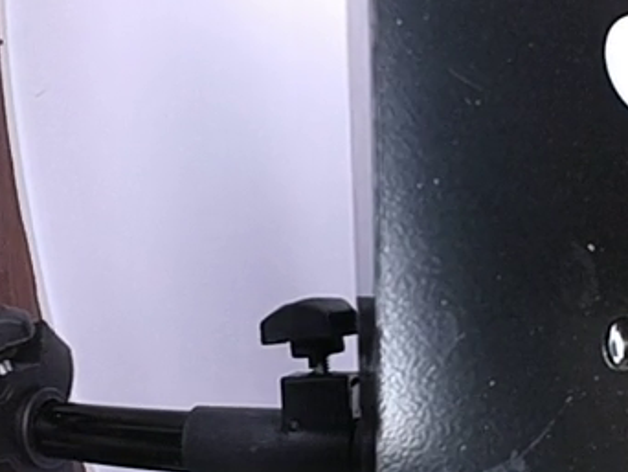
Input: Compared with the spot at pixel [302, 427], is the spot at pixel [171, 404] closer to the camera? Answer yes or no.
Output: No.
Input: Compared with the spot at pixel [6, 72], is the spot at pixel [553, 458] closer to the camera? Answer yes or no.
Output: Yes.
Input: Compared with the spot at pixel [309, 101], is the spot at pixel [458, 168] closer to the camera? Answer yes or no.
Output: Yes.
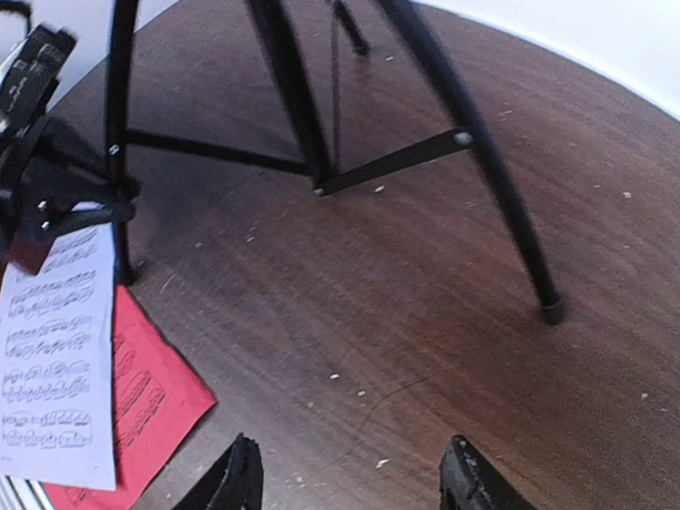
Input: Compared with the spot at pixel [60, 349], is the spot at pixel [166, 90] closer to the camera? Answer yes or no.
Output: No.
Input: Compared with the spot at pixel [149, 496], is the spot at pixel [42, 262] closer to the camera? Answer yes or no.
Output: No.
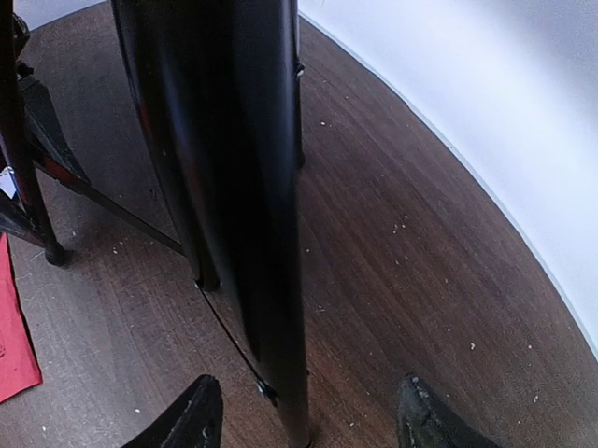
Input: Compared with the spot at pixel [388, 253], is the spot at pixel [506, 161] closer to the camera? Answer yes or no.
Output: No.
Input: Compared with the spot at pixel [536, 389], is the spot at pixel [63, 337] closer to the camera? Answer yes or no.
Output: Yes.
